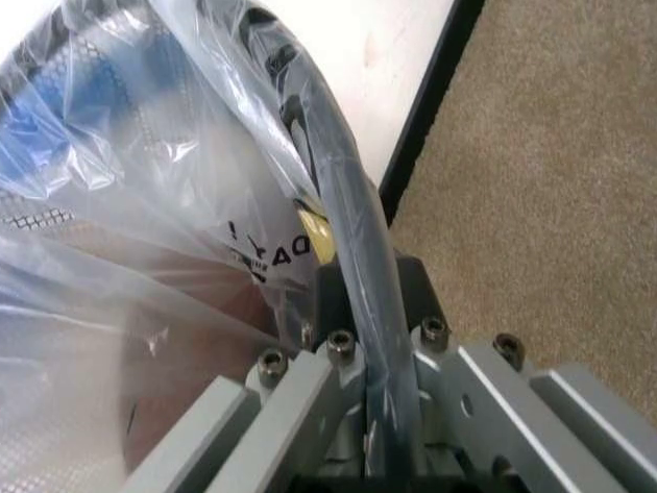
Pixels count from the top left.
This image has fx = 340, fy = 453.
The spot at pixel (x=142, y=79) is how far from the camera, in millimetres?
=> 137 millimetres.
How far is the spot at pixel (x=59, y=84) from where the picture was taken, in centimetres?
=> 13.1 centimetres.
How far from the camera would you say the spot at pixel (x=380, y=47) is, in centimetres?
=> 45.6 centimetres.
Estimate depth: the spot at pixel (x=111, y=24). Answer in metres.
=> 0.121 metres.
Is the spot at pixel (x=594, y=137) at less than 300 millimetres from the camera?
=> No.
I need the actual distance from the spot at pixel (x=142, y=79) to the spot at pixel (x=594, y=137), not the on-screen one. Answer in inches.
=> 17.5 inches.
